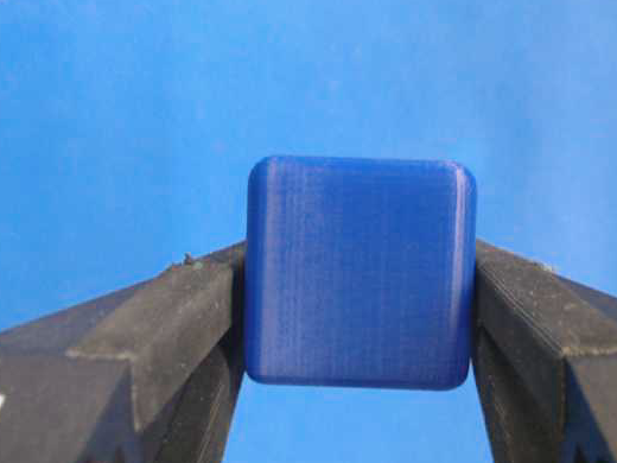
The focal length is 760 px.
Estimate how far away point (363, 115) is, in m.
0.28
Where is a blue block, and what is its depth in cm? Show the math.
Location: (360, 253)
Edge pixels: (245, 269), (472, 276)
Apparent size = sqrt((472 - 245)**2 + (276 - 269)**2) = 227 px
Real size ~ 4.0 cm
Distance from the camera = focal length * real size / apparent size = 760 * 4.0 / 227 = 13.4 cm
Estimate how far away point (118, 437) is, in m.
0.09
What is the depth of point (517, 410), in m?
0.13
